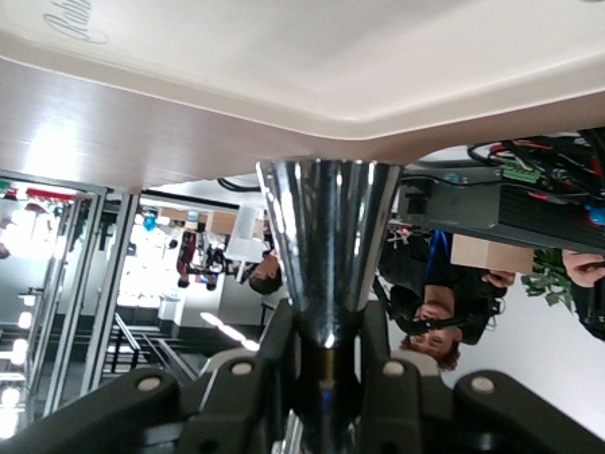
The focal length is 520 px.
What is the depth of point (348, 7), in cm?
18.3
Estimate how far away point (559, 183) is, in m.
0.379
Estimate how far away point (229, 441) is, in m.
0.087
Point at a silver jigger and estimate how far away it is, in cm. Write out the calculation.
Location: (329, 206)
Opposite edges: (320, 346), (329, 160)
Apparent size = √((329 - 320)² + (346 - 160)²) = 186 px
True size ≈ 4.7 cm
Depth = focal length · true size / apparent size = 520 · 4.7 / 186 = 13.1 cm
